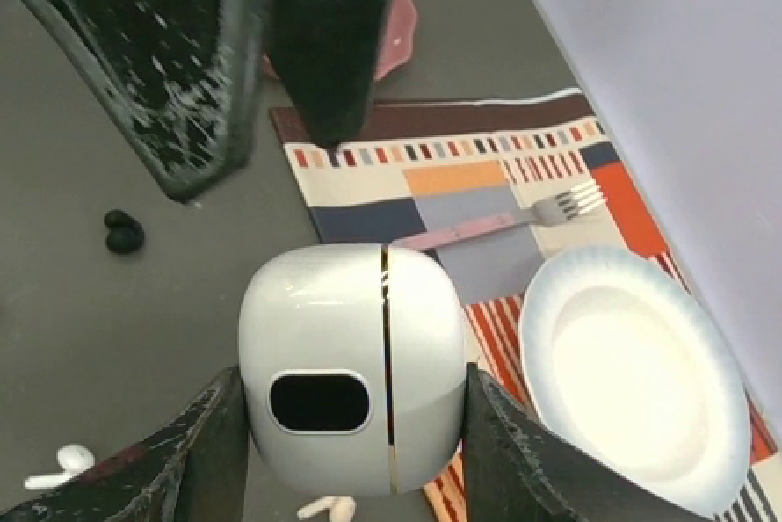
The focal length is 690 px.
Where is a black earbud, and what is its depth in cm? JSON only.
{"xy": [125, 238], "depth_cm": 39.1}
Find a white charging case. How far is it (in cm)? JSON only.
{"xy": [352, 355], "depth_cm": 12.7}
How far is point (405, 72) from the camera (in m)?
0.571
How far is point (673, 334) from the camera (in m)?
0.534
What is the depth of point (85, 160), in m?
0.412
